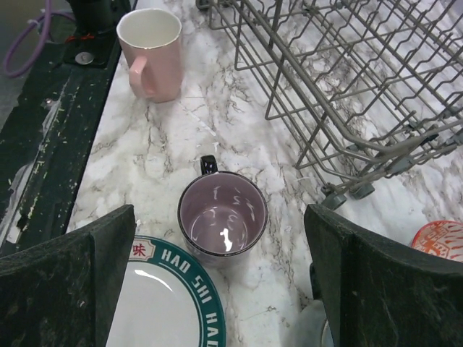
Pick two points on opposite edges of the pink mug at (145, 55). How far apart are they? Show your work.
Actual size ≈ 7.1 cm
Endpoints: (125, 56), (180, 54)
Size in pixels = √((180 - 125)² + (56 - 54)²) = 55 px
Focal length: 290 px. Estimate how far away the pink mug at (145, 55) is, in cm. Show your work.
Depth = focal length · actual size / size in pixels = 290 · 7.1 / 55 = 37.4 cm
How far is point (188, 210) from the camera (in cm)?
31.3
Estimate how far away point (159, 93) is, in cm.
42.1
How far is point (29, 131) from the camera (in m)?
0.401
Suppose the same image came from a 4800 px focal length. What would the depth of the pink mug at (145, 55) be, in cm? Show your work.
Depth = focal length · actual size / size in pixels = 4800 · 7.1 / 55 = 619.6 cm
